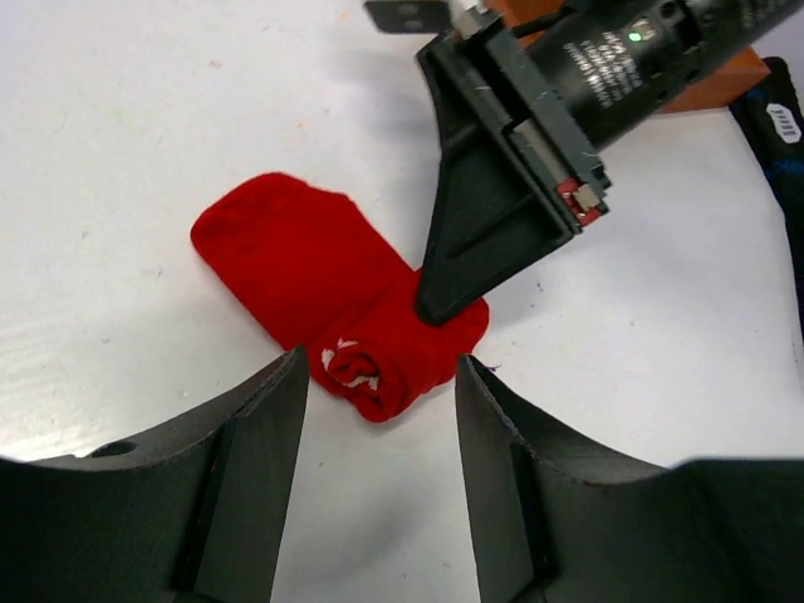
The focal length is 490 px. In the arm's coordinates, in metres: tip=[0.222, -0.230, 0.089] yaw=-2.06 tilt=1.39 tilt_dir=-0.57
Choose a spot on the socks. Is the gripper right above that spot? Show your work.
Socks: at (303, 270)
Going straight down, the gripper lands at: (308, 424)
Offset right in the image: about -0.013 m
Offset up in the image: about 0.068 m
Image right, in the arm's axes = (cos(yaw), sin(yaw)) = (cos(-2.06), sin(-2.06)) = (-0.470, -0.883)
Image up, in the arm's axes = (-sin(yaw), cos(yaw)) = (0.883, -0.470)
Move = offset right * image right + offset up * image up = -0.013 * (-0.470, -0.883) + 0.068 * (0.883, -0.470) = (0.066, -0.020) m
Goal = tip + move = (0.222, -0.230) + (0.066, -0.020) = (0.288, -0.250) m
Length of the move = sqrt(0.066^2 + (-0.020)^2) = 0.069 m
Lined up (within 0.02 m)? 0.069 >= 0.02, so no
